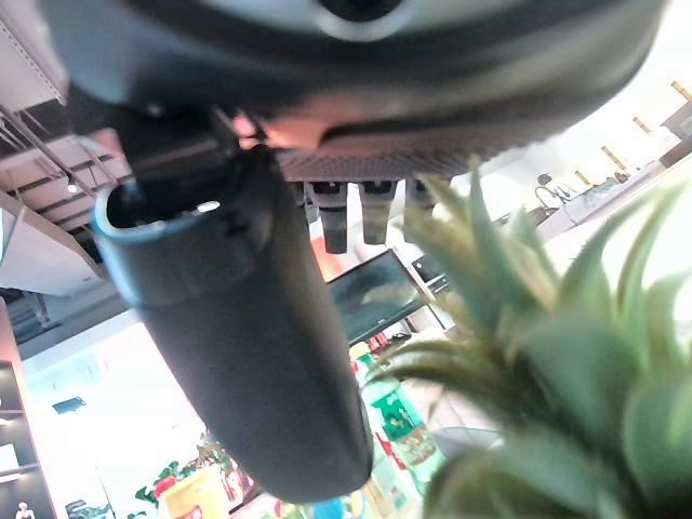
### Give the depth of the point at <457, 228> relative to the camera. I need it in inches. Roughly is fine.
4

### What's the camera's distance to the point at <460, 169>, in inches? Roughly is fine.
3

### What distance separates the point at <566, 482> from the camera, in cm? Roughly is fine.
8

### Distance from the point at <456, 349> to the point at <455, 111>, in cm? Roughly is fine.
7

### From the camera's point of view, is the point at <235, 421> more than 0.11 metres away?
nope

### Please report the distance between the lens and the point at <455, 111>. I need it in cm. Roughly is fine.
5

